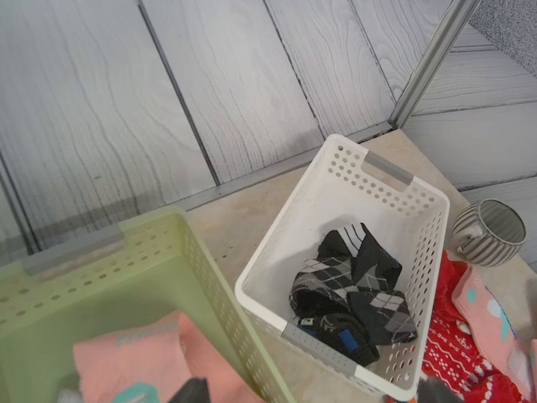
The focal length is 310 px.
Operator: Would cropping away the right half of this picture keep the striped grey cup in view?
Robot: No
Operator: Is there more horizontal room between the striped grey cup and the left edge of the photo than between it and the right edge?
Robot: Yes
